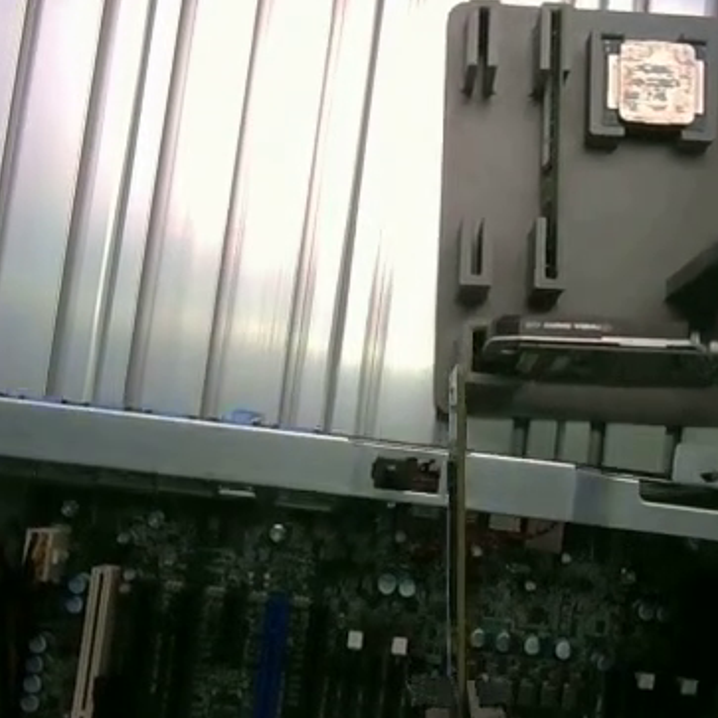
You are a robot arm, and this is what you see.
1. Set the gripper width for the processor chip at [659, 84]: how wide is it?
Around 4.6 cm
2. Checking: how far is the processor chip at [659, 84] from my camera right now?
Around 39.2 cm
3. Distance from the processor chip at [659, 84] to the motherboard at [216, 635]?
Around 35.2 cm
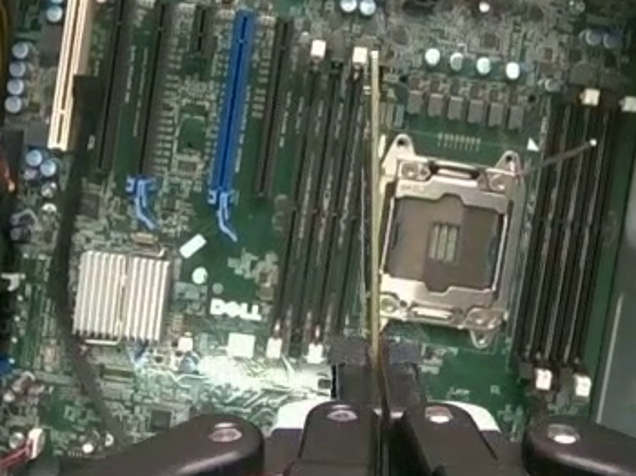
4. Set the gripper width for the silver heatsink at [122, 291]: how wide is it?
Around 4.5 cm
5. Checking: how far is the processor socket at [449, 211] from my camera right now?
Around 36.5 cm
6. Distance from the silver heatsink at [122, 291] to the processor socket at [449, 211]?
Around 17.0 cm
